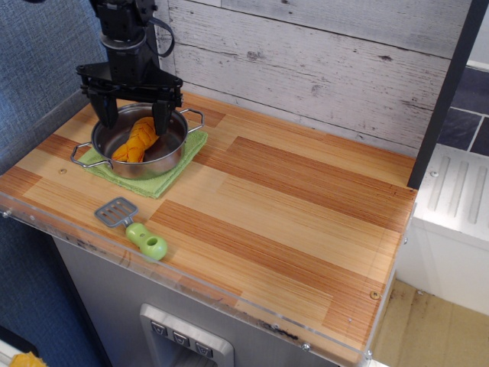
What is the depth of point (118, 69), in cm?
42.8
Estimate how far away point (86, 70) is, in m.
0.446
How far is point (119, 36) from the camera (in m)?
0.400
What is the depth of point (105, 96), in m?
0.457
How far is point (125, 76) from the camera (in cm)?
43.4
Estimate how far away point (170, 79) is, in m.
0.447
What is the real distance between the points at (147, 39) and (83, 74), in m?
0.070
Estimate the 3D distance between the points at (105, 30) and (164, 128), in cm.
11.6
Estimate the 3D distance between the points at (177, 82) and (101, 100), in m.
0.079
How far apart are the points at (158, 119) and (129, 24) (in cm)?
10.6
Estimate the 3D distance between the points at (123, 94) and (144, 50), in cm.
5.1
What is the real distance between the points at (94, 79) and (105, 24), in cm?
7.7
